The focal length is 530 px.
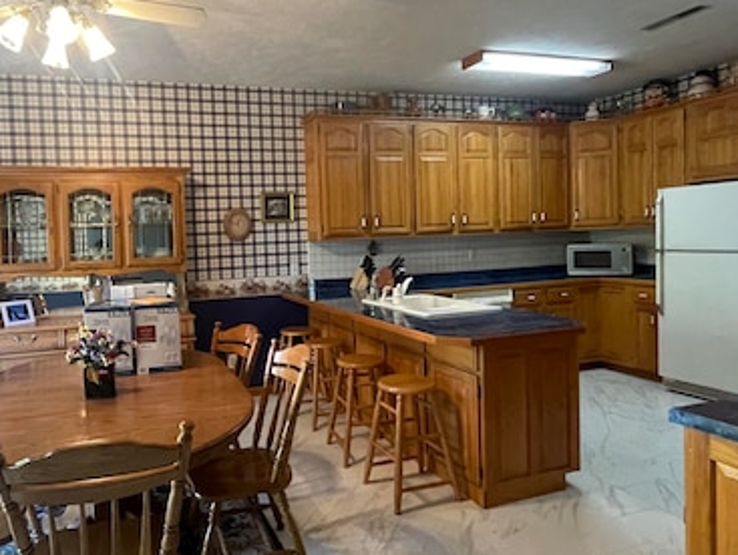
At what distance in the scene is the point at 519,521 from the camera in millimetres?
2782

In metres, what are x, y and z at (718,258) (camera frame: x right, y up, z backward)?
(2.49, 0.16, -4.47)

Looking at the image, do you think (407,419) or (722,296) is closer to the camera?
(407,419)

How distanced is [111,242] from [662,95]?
4824mm

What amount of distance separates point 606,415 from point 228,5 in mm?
3851

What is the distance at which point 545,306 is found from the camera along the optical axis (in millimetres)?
5367

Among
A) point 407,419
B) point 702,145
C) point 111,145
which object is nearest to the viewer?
point 407,419

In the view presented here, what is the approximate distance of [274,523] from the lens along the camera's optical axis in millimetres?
2635

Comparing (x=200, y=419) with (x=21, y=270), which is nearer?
(x=200, y=419)

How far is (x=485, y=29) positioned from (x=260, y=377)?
10.5ft

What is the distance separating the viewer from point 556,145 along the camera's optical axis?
5630 mm

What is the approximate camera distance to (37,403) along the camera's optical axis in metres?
1.93

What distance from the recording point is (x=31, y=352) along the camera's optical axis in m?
3.40

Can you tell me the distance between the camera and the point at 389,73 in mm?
4380

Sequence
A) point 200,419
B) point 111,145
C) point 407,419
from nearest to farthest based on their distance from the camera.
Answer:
1. point 200,419
2. point 407,419
3. point 111,145

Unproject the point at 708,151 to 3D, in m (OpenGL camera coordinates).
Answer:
(2.61, 1.02, -4.78)

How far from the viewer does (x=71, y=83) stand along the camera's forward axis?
380 cm

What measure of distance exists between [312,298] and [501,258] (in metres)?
2.20

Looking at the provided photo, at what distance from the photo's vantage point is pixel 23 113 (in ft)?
12.0

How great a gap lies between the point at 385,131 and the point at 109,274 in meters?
2.62

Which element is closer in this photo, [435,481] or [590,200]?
[435,481]

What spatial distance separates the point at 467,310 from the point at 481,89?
8.58 ft

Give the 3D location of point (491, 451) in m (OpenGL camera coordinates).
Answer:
(0.57, -0.86, -2.86)
